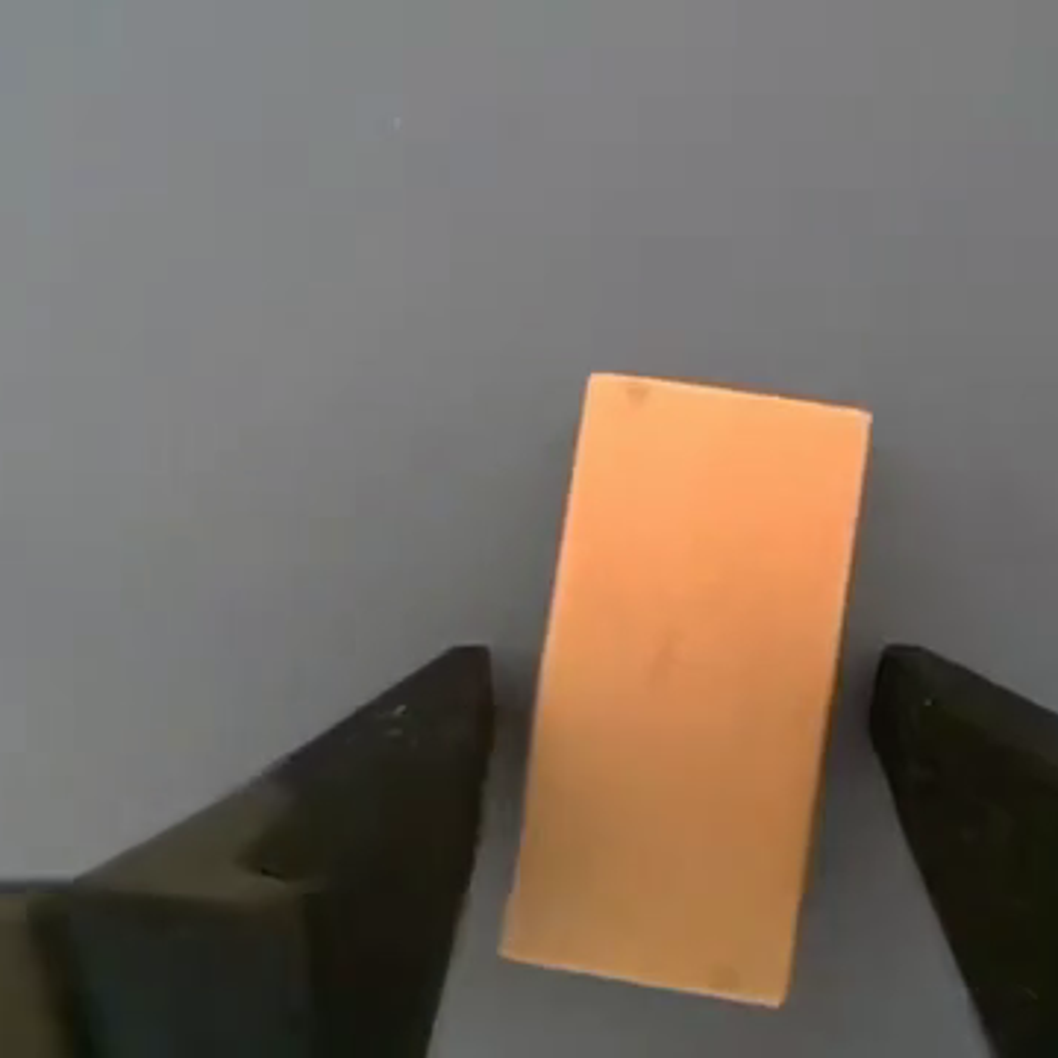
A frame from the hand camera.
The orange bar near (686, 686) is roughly 2.7 cm across.
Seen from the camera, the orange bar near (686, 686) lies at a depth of 9.0 cm.
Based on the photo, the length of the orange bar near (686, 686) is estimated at 5.6 cm.
